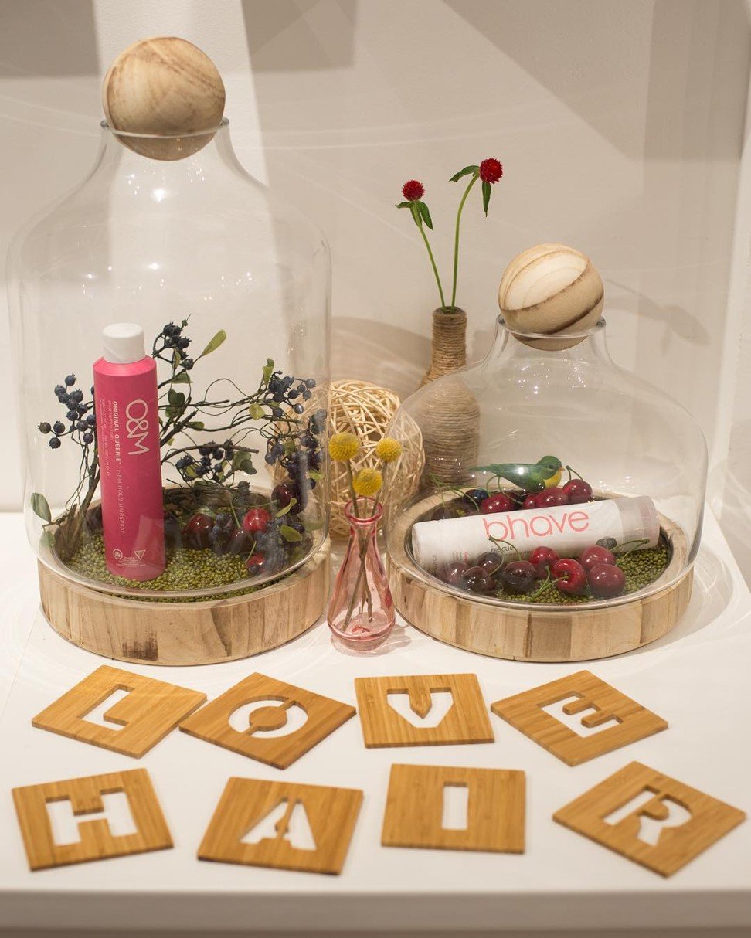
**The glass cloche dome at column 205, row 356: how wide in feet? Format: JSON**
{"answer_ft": 0.9}

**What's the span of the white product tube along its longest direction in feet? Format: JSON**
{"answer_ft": 0.7}

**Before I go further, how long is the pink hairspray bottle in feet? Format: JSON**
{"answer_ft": 0.7}

